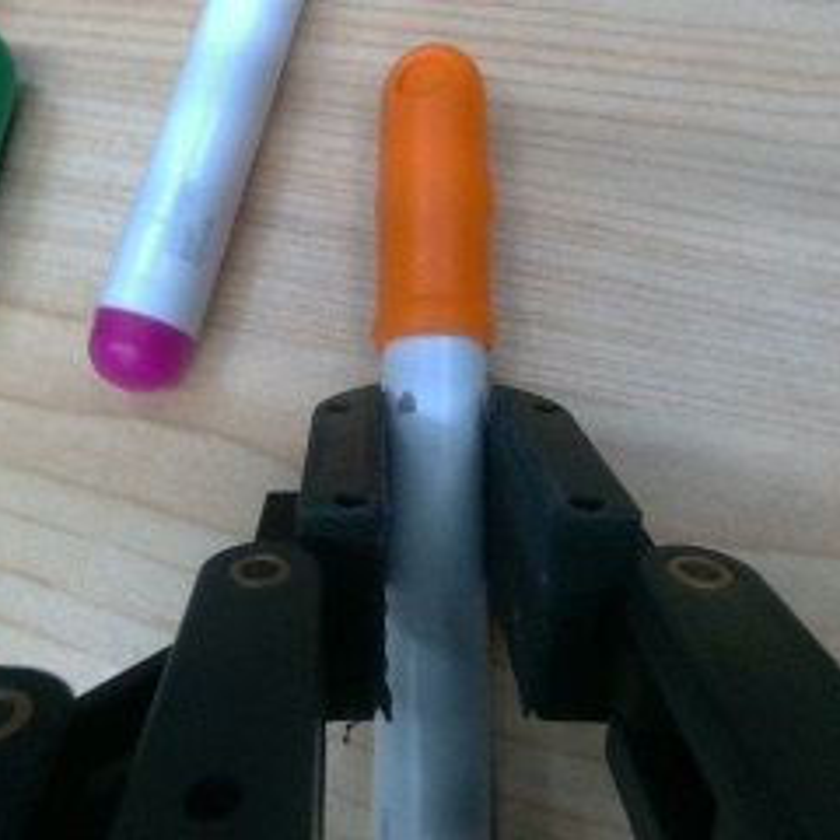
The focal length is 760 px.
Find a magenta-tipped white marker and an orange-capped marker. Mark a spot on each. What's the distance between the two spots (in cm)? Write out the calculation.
Magenta-tipped white marker: pixel (197, 176), depth ≈ 11.3 cm
Orange-capped marker: pixel (432, 194), depth ≈ 9.2 cm
Offset across the image ≈ 3.4 cm
Depth offset = 11.3 - 9.2 = 2.1 cm
Straight-line distance = √(offset across the image² + depth offset²) = √(3.4² + 2.1²) = 4.0 cm
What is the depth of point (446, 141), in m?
0.09
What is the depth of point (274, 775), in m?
0.05
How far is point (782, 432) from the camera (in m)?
0.11
